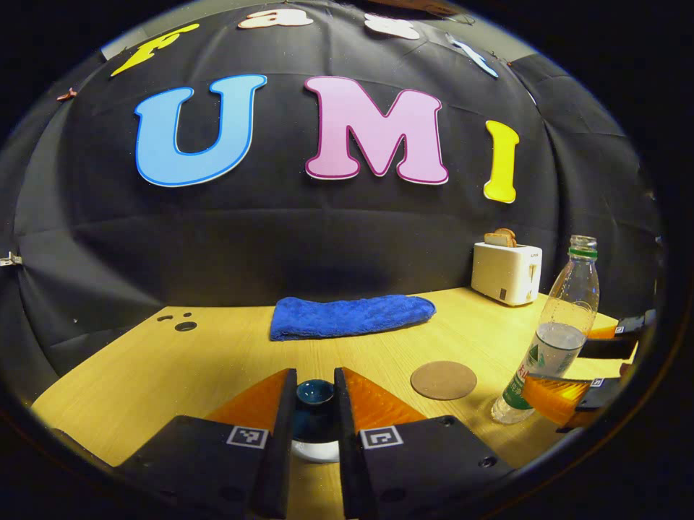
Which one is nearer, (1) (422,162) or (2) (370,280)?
(1) (422,162)

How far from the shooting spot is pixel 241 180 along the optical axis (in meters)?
0.426

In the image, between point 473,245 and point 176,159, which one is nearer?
point 176,159

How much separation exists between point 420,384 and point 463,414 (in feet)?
0.287

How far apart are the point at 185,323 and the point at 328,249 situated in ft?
1.337

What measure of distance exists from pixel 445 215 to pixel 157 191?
0.692 metres

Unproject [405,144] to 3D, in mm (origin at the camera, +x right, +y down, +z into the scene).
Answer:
(141, -297, 461)

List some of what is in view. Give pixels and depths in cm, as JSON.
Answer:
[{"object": "lid", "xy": [314, 393], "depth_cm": 11.2}]

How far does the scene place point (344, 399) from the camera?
9.7 cm

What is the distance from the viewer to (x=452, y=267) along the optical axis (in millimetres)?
626

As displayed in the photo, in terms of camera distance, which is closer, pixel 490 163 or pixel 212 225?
pixel 212 225

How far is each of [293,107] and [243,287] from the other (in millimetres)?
501

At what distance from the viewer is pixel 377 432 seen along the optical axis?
6.4 cm

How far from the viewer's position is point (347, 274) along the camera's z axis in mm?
565

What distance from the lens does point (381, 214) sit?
52.0 cm

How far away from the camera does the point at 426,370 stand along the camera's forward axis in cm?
30.0

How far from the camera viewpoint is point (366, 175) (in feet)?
1.576

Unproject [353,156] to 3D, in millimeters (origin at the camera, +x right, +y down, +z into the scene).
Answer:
(20, -252, 459)
